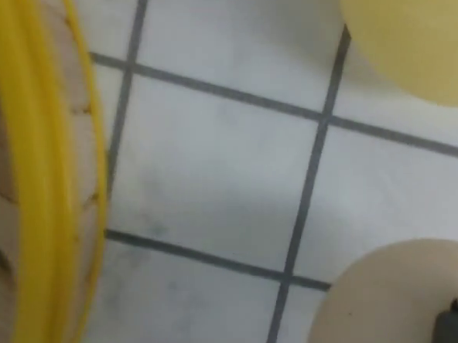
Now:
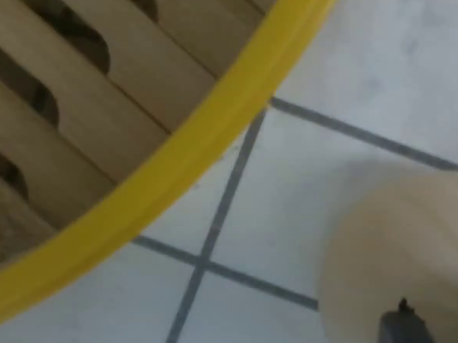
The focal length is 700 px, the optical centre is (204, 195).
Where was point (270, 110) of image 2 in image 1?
out of view
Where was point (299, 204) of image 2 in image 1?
out of view
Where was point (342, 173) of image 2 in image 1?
out of view
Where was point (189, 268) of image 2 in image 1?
out of view
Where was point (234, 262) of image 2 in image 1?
out of view
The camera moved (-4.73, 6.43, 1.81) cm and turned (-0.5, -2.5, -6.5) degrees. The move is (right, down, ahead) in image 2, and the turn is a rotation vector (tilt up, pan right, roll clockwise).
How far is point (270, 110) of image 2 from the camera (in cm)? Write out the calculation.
Same point in image 1: out of view, so can't triangulate
Depth by eye ≈ 16.0 cm
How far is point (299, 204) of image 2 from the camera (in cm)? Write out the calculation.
Same point in image 1: out of view, so can't triangulate
Depth by eye ≈ 16.2 cm
